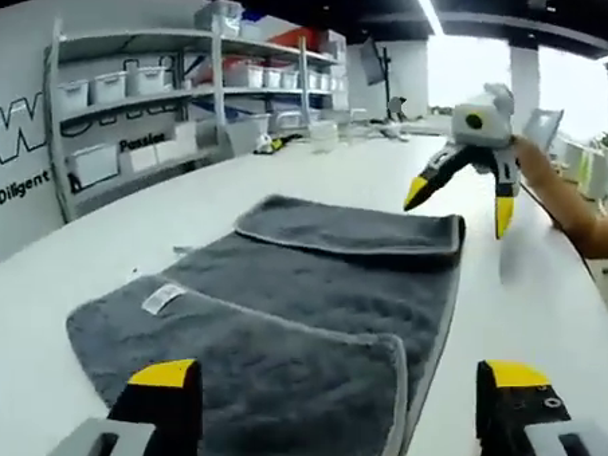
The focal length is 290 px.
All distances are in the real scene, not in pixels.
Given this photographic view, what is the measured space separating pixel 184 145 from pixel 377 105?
4193 mm

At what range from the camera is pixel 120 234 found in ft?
1.680

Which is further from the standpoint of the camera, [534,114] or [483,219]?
[534,114]

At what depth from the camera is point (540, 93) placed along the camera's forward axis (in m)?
3.604

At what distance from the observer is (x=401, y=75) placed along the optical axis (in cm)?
504.1

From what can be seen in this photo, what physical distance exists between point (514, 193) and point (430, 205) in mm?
213

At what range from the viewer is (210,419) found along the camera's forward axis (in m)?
0.148

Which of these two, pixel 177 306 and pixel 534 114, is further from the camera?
pixel 534 114

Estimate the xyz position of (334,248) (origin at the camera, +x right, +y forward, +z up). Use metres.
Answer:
(0.038, 0.349, -0.026)

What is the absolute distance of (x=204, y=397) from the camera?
0.541 feet

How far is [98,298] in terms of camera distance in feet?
0.976

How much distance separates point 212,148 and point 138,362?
97.11 inches

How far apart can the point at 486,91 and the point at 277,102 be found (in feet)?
13.476

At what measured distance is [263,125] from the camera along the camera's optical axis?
9.563 feet

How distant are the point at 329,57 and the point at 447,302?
472.8 centimetres

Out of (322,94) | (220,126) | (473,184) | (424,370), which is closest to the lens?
(424,370)

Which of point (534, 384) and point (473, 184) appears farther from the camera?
point (473, 184)

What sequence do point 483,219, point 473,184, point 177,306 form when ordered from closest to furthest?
point 177,306, point 483,219, point 473,184

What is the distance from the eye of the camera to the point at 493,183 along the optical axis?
60.7 centimetres

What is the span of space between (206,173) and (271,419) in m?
0.977

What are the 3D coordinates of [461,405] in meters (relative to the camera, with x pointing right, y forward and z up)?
(0.099, 0.138, -0.116)

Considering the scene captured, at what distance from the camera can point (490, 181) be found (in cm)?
61.9

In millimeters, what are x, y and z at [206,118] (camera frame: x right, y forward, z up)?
(-1106, 2872, 1206)
